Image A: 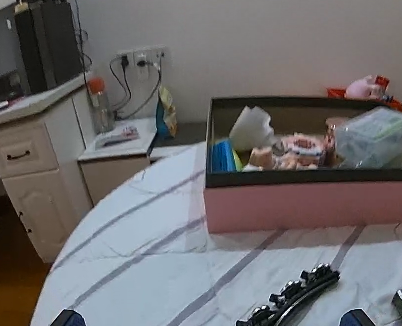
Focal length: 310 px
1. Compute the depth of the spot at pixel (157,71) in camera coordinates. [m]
1.343m
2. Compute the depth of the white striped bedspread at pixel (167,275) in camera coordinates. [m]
0.216m
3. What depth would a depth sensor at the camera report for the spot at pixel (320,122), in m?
0.436m
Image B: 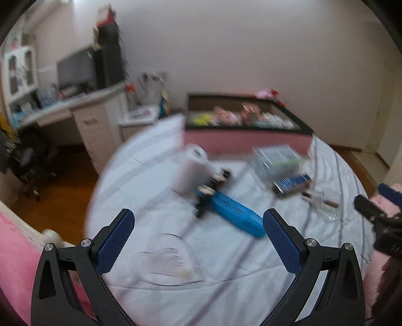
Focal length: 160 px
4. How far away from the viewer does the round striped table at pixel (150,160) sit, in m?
0.260m
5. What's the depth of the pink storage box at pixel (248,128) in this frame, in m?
0.252m
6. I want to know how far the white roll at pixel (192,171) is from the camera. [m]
0.188m
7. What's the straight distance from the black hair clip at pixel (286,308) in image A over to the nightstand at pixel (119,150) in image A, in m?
1.067m
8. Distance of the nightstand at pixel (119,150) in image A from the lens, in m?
1.161m
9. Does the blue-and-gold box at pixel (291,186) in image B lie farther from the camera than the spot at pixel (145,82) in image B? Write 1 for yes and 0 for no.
0
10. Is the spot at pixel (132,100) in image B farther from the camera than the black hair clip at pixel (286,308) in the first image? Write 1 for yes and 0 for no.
1
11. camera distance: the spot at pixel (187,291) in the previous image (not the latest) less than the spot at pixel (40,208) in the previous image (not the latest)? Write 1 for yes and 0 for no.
1
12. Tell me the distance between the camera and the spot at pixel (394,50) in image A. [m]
1.224m
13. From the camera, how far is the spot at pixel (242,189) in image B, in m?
0.211m
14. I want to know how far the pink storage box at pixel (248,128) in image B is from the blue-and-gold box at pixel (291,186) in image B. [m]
0.121m
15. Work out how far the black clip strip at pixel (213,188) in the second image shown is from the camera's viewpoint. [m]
0.191m
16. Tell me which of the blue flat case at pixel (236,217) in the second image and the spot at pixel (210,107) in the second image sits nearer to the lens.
the blue flat case at pixel (236,217) in the second image
